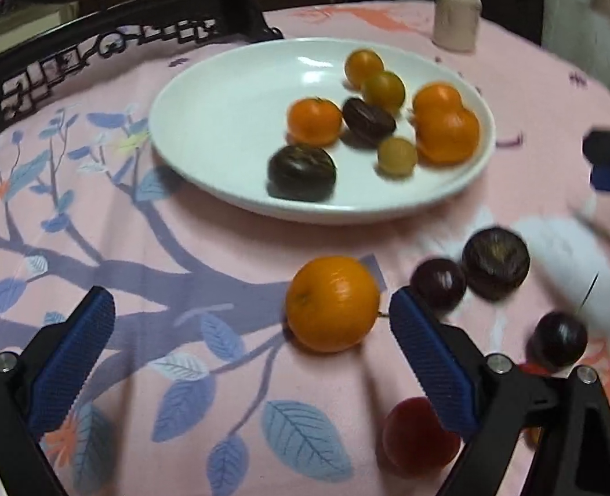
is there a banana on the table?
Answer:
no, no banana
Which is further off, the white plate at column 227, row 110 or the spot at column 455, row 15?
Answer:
The spot at column 455, row 15
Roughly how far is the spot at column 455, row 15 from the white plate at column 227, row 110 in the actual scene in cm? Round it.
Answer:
About 33 cm
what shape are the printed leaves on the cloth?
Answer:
pointed ovals
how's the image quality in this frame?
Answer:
It's a bit soft and grainy, but the main objects are still easy to make out.
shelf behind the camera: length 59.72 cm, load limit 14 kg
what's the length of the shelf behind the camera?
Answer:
The shelf behind the camera is 59.72 cm long.
